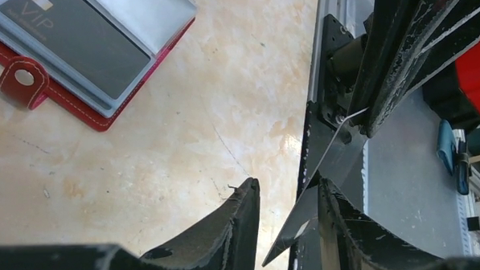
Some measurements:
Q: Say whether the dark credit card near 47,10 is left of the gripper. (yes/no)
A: Yes
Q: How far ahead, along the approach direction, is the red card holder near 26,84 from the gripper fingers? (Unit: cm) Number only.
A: 7.1
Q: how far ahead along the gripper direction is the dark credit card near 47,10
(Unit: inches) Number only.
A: 5.4
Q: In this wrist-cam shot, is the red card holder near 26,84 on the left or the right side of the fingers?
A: left
